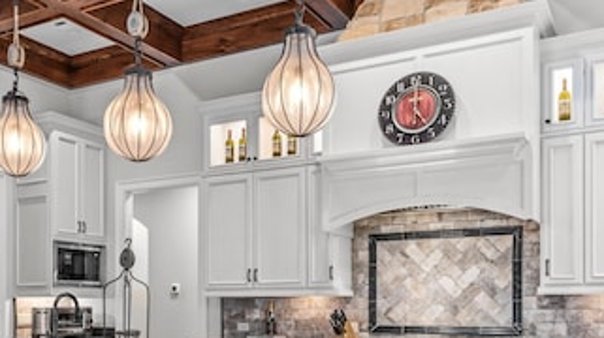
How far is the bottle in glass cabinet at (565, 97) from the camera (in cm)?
476.2
